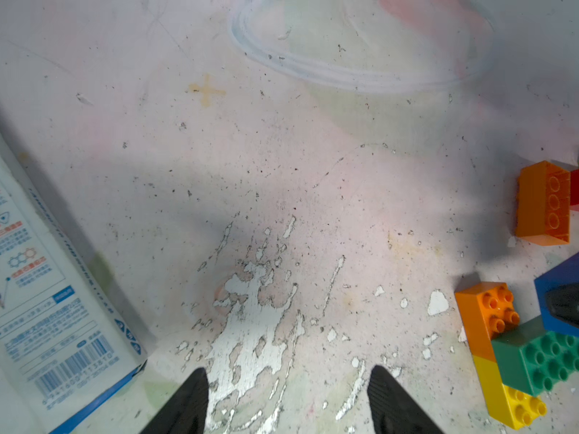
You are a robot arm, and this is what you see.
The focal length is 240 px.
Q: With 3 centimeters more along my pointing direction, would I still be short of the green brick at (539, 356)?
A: yep
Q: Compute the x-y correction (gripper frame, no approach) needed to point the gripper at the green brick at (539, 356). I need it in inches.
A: right 6.6 inches; down 2.1 inches
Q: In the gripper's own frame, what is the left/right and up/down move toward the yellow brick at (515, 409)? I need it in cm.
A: right 16.7 centimeters; down 10.2 centimeters
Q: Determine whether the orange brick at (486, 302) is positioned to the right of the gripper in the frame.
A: yep
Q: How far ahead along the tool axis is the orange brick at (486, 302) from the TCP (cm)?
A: 7.7 centimeters
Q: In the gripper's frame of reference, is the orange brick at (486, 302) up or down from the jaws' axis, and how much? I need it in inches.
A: down 1.5 inches
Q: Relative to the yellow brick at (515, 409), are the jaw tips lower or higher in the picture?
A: higher
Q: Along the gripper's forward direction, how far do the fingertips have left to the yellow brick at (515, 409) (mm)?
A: 42 millimeters
